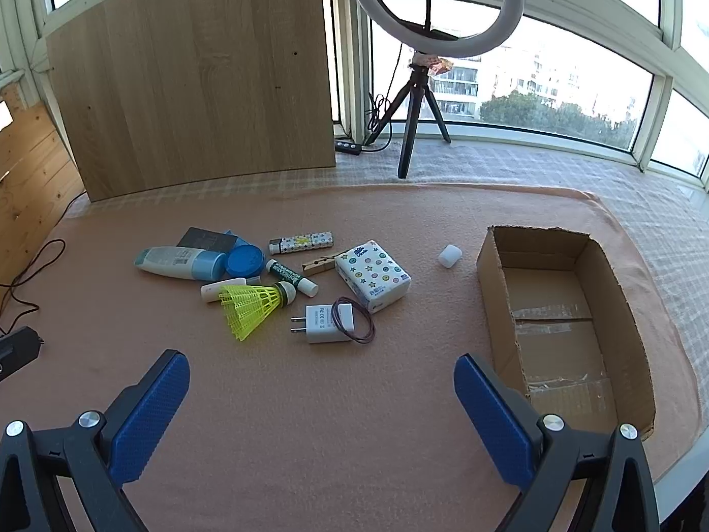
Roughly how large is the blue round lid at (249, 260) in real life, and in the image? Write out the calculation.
Physical size ≈ 4.7 cm
Edge pixels: (226, 260), (264, 260)
Size in pixels = 264 − 226 = 38 px
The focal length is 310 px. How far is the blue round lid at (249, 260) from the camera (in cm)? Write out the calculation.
Depth = focal length × physical size / size in pixels = 310 × 4.7 / 38 = 38.3 cm
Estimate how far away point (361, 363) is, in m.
0.288
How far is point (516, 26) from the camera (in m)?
0.256
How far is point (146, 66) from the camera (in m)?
0.398
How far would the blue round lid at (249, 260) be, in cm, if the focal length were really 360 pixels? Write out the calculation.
Depth = focal length × physical size / size in pixels = 360 × 4.7 / 38 = 44.5 cm
